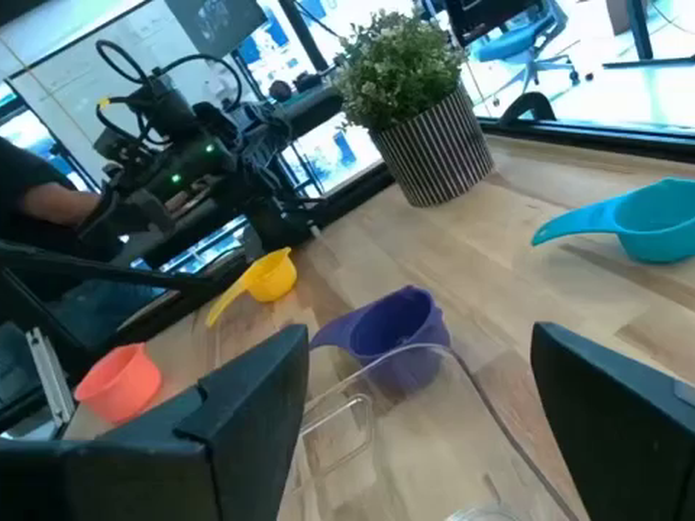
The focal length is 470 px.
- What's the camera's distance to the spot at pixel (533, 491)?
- I'd estimate 24.1 centimeters.
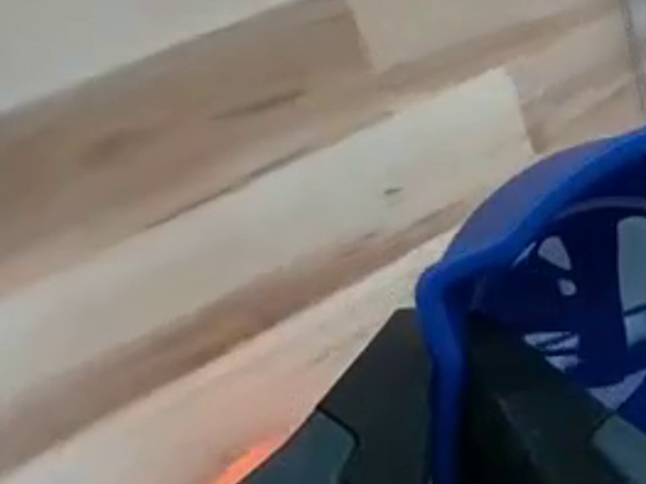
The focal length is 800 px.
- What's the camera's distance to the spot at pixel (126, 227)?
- I'd estimate 22.4 centimeters.
